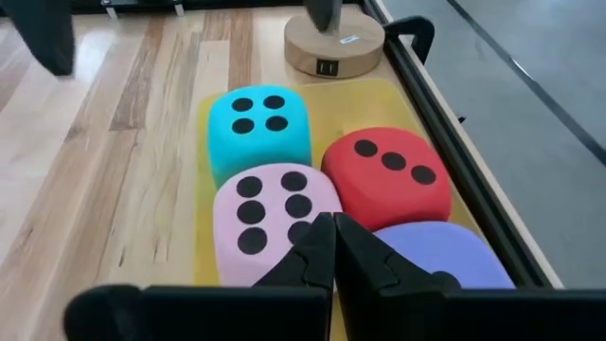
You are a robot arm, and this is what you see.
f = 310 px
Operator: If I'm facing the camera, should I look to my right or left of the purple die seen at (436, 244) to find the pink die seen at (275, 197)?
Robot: Right.
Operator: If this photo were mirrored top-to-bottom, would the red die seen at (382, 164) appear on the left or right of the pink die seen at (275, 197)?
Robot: Right.
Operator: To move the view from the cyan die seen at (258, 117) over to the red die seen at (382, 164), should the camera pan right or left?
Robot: Right.
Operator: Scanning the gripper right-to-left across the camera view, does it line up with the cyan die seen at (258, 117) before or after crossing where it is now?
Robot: After.
